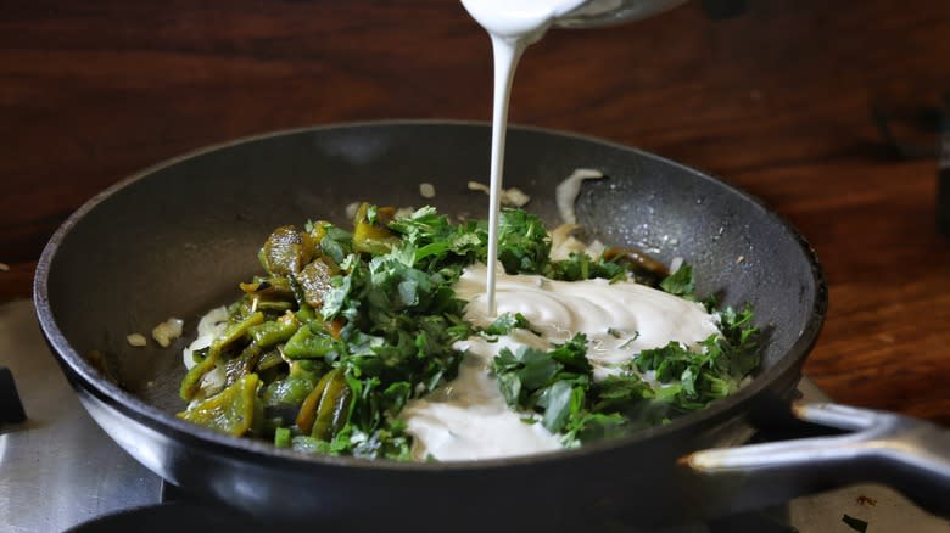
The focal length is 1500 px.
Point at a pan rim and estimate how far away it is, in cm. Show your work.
Pixel: (295, 459)
Opposite edges: (45, 331), (819, 325)
Span in pixels = √((819 − 45)² + (331 − 325)²) = 774 px
Actual span ≈ 27.5 cm
Distance = focal length × actual span ÷ span in pixels = 1500 × 27.5 ÷ 774 = 53.3 cm
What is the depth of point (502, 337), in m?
0.61
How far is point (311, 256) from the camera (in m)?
0.69
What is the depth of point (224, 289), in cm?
73.9
